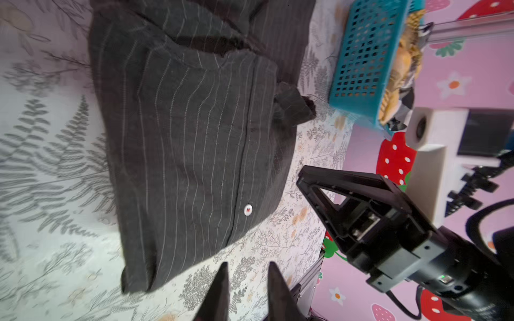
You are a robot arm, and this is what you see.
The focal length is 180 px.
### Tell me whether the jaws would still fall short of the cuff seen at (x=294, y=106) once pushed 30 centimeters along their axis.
No

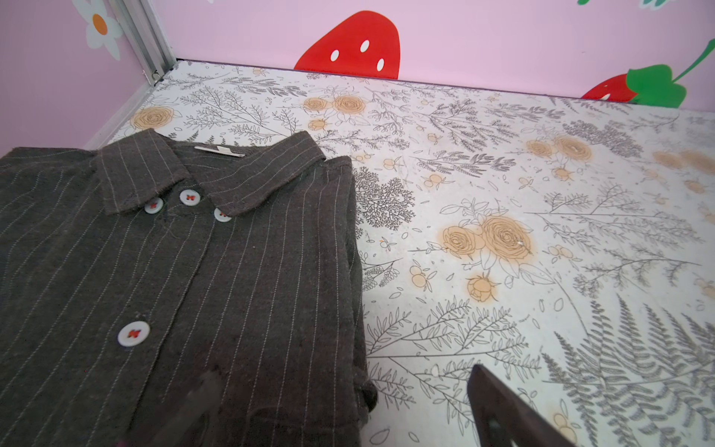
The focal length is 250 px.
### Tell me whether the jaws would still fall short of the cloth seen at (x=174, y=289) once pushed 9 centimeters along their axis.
No

